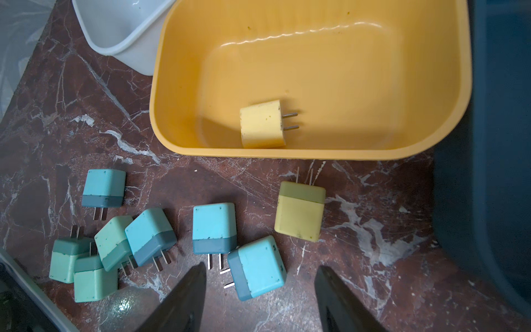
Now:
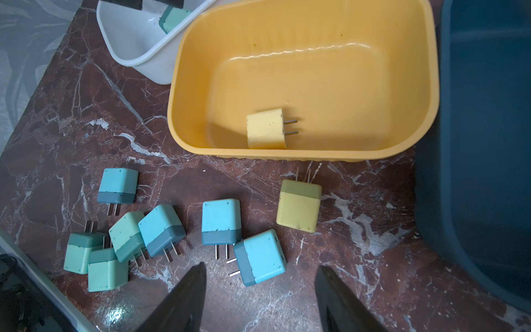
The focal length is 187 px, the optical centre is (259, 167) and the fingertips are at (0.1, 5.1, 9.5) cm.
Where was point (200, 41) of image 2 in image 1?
[186, 24]
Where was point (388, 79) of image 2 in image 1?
[403, 63]
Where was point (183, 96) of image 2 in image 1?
[167, 89]
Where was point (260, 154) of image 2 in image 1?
[254, 154]
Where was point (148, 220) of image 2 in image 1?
[135, 226]
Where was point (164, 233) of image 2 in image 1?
[152, 240]
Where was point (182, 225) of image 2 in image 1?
[173, 231]
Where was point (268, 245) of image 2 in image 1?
[266, 255]
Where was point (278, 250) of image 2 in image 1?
[276, 260]
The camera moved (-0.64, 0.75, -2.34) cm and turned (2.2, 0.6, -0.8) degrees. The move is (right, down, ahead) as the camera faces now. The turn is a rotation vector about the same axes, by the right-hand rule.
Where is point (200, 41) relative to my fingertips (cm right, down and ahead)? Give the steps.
Match in image 1: (186, 24)
Lens distortion: small, but non-square pixels can throw off triangulation
Depth ≈ 23.0 cm
Right of the camera ≈ -7.2 cm
Down from the camera ≈ -14.5 cm
Offset = (right, down, depth) − fingertips = (-7.2, -14.5, 23.0) − (0.1, 5.1, 9.5) = (-7.3, -19.6, 13.5) cm
Would closing now pinch that exact spot? no
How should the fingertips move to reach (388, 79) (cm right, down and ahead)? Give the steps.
Match in image 1: (403, 63)
Lens distortion: small
Without the rotation = (403, 63) rotated by (-2.2, -0.6, 0.8) degrees = (398, 75)
Disparity in x = 398 − 388 = 10 px
Pixels from centre = 398 − 259 = 139 px
Depth = (focal length × move right − pixels from centre × move ahead) ÷ disparity = (187 × (-0.64) − 139 × (-2.34)) ÷ 10 = (-119.68 − (-325.26)) ÷ 10 = 205.58 ÷ 10 = 20.6 cm
Right of the camera ≈ 14.3 cm
Down from the camera ≈ -9.0 cm
Offset = (right, down, depth) − fingertips = (14.3, -9.0, 20.6) − (0.1, 5.1, 9.5) = (14.2, -14.1, 11.1) cm
Would closing now pinch that exact spot? no
